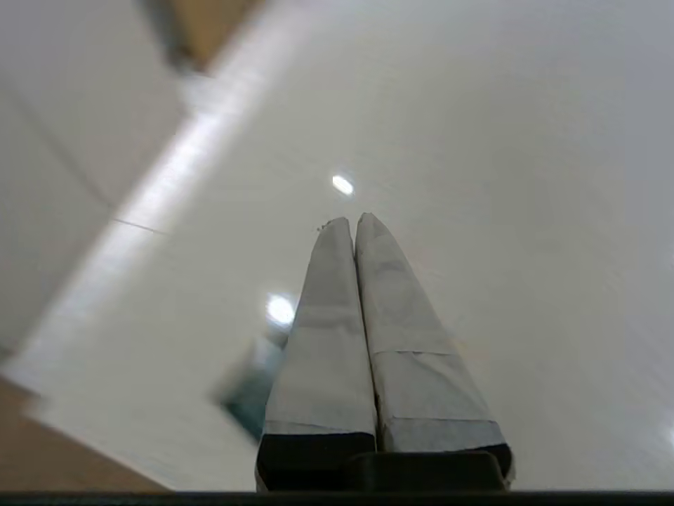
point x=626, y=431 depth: 255 mm
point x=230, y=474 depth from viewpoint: 271 mm
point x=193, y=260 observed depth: 357 mm
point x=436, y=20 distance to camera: 475 mm
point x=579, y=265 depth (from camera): 311 mm
